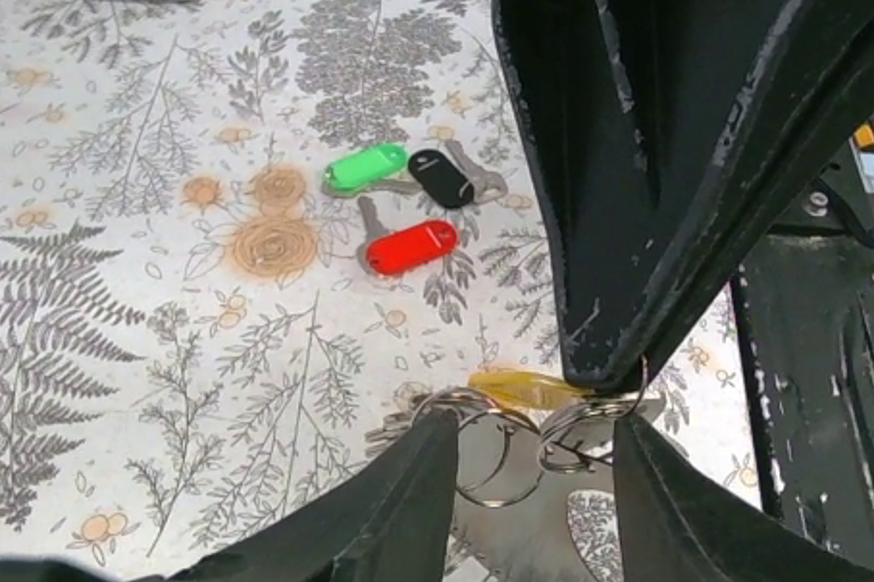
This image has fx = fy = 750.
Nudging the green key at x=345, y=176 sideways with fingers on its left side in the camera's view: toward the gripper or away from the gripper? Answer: toward the gripper
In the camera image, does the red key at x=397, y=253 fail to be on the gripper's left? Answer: no
